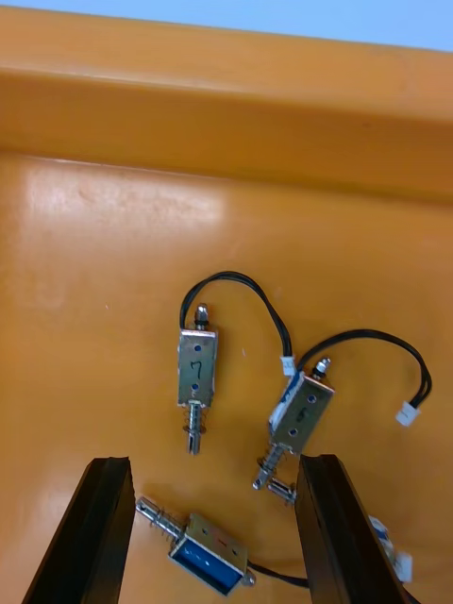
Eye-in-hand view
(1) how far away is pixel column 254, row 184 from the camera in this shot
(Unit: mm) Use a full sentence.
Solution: Along the camera's viewing axis, pixel column 254, row 184 is 150 mm out.
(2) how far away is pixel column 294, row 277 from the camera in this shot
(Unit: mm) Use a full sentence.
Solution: Along the camera's viewing axis, pixel column 294, row 277 is 153 mm out.
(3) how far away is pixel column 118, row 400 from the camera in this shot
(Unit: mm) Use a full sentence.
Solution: Along the camera's viewing axis, pixel column 118, row 400 is 160 mm out.
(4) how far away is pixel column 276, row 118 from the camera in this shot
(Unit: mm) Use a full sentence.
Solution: Along the camera's viewing axis, pixel column 276, row 118 is 97 mm out.
